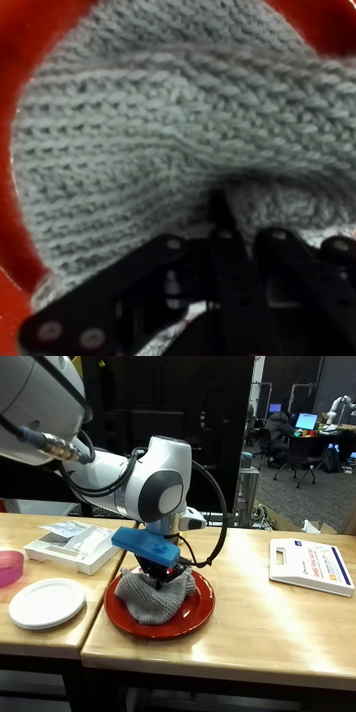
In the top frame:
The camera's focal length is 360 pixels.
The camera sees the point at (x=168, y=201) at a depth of 15.3 cm.
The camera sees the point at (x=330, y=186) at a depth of 14.1 cm.
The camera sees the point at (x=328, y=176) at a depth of 13.9 cm.
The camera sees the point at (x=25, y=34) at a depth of 15.1 cm.
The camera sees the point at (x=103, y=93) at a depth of 13.4 cm.
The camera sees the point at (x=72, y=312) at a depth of 8.7 cm.
